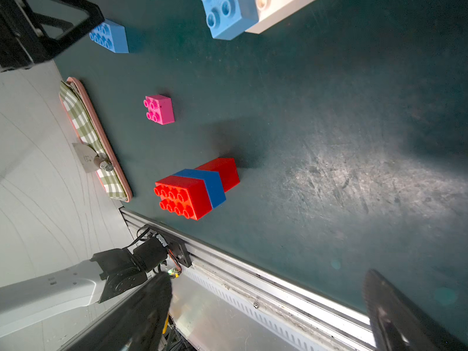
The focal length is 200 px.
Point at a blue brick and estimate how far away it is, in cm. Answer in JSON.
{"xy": [231, 16], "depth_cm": 13.1}
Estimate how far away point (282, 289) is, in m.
0.28
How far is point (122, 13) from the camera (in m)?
0.28
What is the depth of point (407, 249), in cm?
15.8
